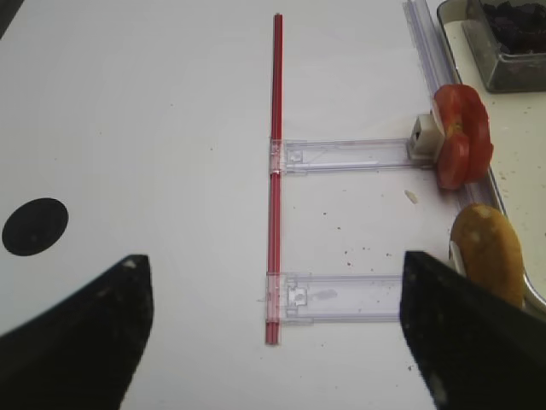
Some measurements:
Prompt: If I drew a straight line from the surface at (293, 395) to the tomato slices at (461, 135), how long would it be? Tell me briefly.
Response: approx 0.236 meters

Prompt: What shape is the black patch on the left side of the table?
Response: A round, flat disc

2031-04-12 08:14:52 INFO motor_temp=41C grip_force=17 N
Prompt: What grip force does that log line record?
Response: The log line records a grip force of 17 N.

Prompt: Now determine: the surface at (389, 148) or the tomato slices at (461, 135), which is farther from the camera? Tell me briefly.
Response: the surface at (389, 148)

Prompt: In the actual world, the surface at (389, 148) is how far from the surface at (417, 220)? Tell me briefly.
Response: Looks like 0.081 meters.

Prompt: What's the depth to the surface at (150, 320)? Tell me briefly.
Response: Somewhere near 0.122 meters.

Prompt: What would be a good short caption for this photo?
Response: Gripper above pretend food pieces

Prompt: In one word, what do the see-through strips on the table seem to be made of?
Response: Plastic

